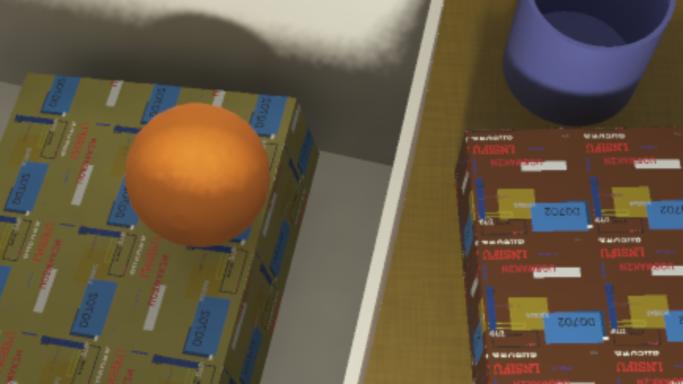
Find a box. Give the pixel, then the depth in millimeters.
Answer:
(627,337), 684 millimeters

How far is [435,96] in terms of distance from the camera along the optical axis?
0.807 metres

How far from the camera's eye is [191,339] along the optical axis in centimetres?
63.2

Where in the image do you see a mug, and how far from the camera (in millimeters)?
(586, 7), 826 millimeters

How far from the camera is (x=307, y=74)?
0.703 metres

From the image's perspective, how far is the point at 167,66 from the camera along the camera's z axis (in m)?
0.731

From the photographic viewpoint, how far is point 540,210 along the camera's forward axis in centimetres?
71.3

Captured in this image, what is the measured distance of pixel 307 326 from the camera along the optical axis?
0.736m
